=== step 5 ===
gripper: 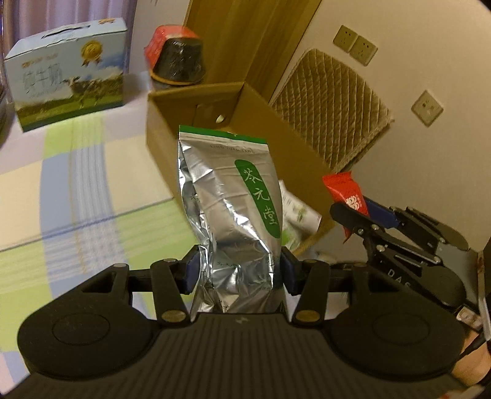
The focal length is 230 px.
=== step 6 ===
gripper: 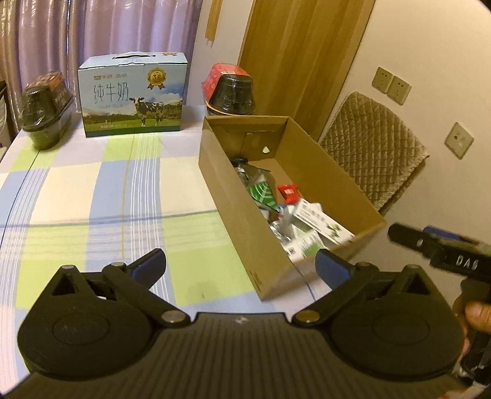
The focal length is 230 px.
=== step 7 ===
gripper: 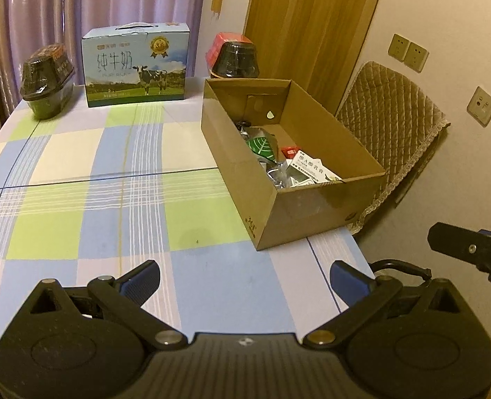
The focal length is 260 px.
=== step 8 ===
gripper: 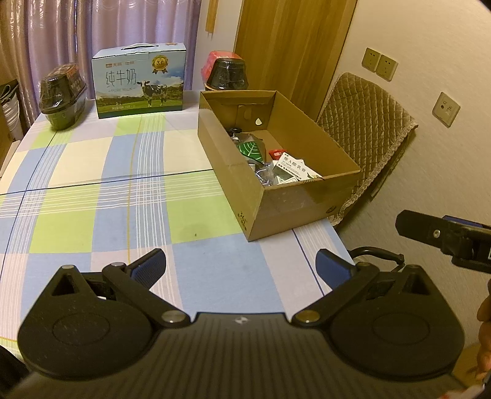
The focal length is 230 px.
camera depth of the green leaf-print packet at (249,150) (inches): 18
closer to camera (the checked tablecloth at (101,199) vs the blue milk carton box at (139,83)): checked tablecloth
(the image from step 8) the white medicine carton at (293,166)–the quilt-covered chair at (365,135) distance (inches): 21
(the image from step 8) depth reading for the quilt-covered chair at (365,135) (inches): 30
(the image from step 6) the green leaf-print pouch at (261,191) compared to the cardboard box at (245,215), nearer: cardboard box
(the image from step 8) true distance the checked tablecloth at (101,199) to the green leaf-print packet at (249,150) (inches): 13
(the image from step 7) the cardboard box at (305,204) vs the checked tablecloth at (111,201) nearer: cardboard box
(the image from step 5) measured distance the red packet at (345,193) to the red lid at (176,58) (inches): 17
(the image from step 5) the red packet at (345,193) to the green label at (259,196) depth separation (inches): 2
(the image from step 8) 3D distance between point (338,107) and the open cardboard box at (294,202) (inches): 28
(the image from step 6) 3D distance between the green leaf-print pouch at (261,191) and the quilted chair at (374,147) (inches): 22
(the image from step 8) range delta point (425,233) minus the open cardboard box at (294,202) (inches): -9
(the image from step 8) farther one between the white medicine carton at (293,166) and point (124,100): point (124,100)
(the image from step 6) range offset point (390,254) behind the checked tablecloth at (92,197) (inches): 14
